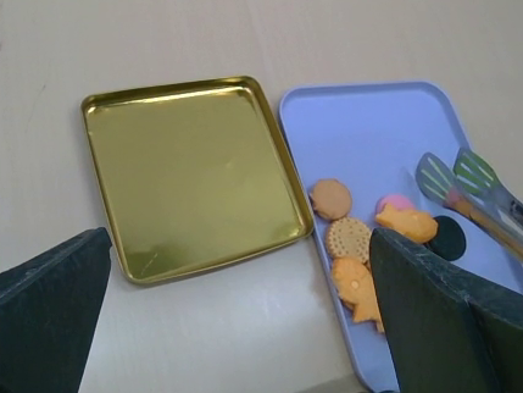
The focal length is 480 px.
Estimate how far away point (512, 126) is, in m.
0.585
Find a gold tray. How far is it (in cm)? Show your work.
Location: (201, 189)
Edges: (103, 195), (287, 147)
Apparent size = sqrt((287 - 103)^2 + (195 - 147)^2) = 190 px
Real size: about 17.6 cm
Distance = focal length * real size / apparent size = 480 * 17.6 / 190 = 44.5 cm
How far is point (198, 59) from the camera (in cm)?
48.2
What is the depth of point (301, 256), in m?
0.429
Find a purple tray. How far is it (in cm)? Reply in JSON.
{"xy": [356, 134], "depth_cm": 50.3}
